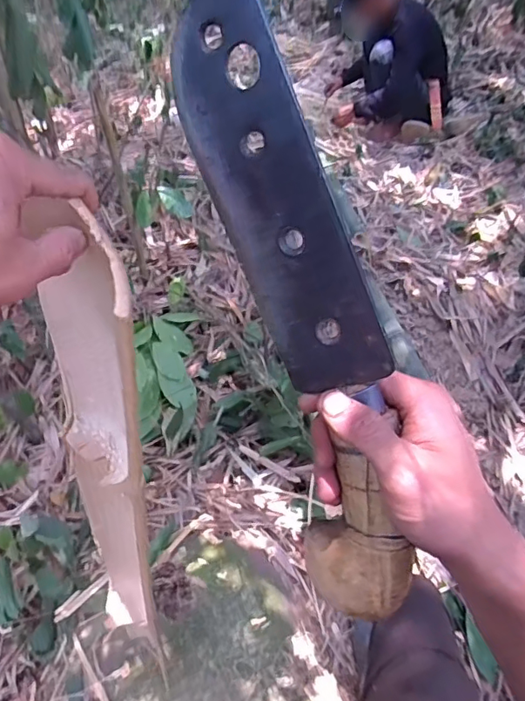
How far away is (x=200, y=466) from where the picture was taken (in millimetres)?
1458

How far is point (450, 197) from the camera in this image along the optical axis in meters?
2.309

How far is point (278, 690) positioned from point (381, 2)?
2.664m

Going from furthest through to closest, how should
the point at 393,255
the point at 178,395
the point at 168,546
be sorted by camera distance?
the point at 393,255, the point at 178,395, the point at 168,546

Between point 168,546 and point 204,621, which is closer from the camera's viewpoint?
point 204,621

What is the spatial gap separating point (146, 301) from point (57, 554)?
2.717ft

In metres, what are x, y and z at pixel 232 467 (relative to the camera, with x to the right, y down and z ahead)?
(-0.081, 0.322, 1.452)

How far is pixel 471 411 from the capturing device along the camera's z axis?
1567 millimetres

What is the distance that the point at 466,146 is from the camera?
97.11 inches

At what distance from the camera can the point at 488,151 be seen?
7.897 feet

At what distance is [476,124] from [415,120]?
0.286 meters

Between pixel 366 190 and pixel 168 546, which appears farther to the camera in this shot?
pixel 366 190

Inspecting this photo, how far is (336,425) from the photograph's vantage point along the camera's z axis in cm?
27.3

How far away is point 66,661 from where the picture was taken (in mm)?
1151

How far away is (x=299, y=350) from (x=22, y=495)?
143.7cm

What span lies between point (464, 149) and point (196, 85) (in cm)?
254.7

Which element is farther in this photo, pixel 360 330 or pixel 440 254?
pixel 440 254

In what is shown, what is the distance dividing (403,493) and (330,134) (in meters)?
2.659

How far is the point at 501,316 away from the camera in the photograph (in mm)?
1780

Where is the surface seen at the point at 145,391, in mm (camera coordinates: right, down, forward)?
(-346, 120, 1573)

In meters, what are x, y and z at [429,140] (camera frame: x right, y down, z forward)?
(0.827, -1.036, 2.556)

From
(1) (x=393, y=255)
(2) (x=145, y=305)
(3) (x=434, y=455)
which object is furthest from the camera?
(1) (x=393, y=255)

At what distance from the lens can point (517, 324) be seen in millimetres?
1735
